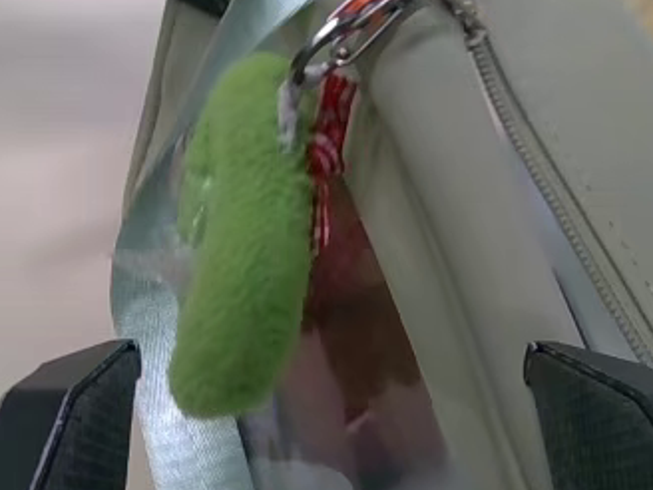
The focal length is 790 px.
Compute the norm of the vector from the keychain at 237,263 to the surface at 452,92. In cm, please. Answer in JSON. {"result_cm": 4}
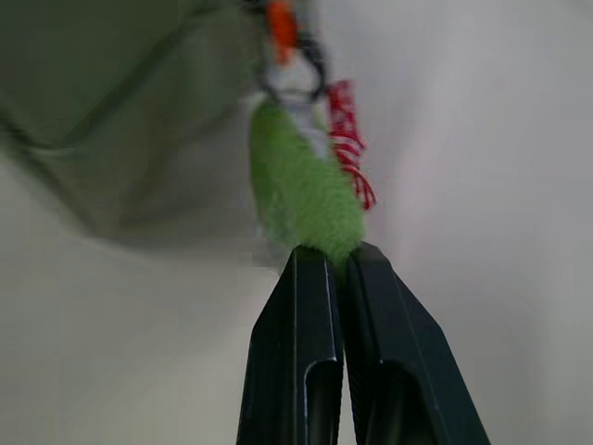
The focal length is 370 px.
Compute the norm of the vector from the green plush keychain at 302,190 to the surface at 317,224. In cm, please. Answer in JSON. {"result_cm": 1}
